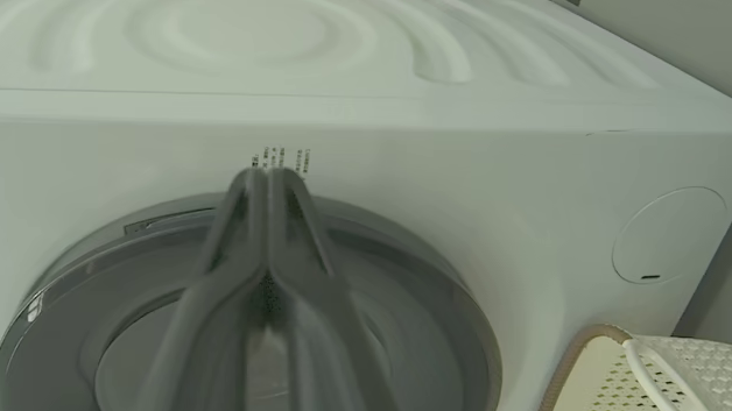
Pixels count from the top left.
Prompt: Would you say the surface at column 89, row 105 or the surface at column 361, row 178 is farther from the camera?
Response: the surface at column 361, row 178

Prompt: How far does the camera sit from the surface at column 633, row 128?
Response: ~47 cm

Prompt: How much extra depth does the surface at column 450, row 405 have over the surface at column 318, row 155?
Response: ~15 cm

Prompt: how far away is the surface at column 669, row 320 from the camera in this shot
Response: ~61 cm

Prompt: How far off is the surface at column 473, row 77 from whoever took this picture?
Response: ~51 cm

